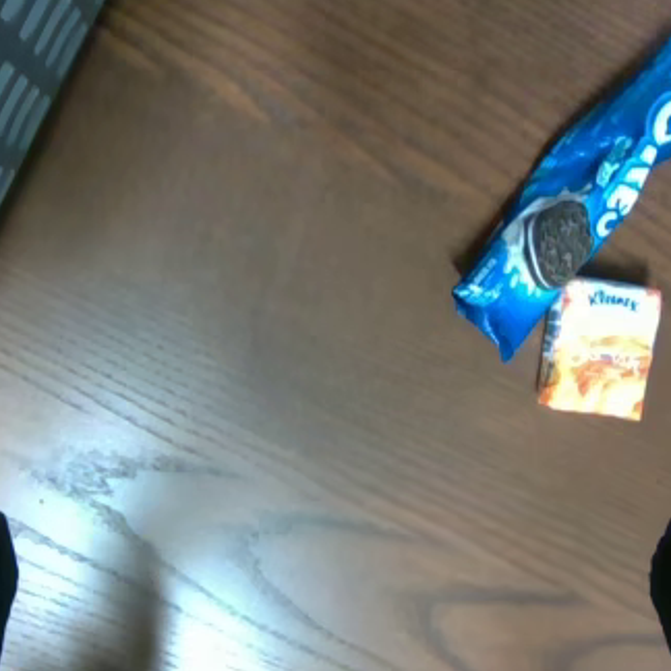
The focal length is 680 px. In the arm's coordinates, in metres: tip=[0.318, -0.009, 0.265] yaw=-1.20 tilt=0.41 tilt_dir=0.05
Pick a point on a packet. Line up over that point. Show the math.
Packet: pixel (659, 117)
Where the gripper would land: (258, 341)
Offset right in the image ≈ 0.199 m
Offset up in the image ≈ 0.118 m
Image right, in the arm's axes = (cos(yaw), sin(yaw)) = (cos(-1.20), sin(-1.20)) = (0.362, -0.932)
Image up, in the arm's axes = (-sin(yaw), cos(yaw)) = (0.932, 0.362)
Move = offset right × image right + offset up × image up = 0.199 × (0.362, -0.932) + 0.118 × (0.932, 0.362) = (0.182, -0.143) m
Target = tip + move = (0.318, -0.009) + (0.182, -0.143) = (0.500, -0.152) m
Distance to move = √(0.182² + (-0.143)²) = 0.231 m
Lined up before moving (within 0.02 m)? 0.231 ≥ 0.02, so no
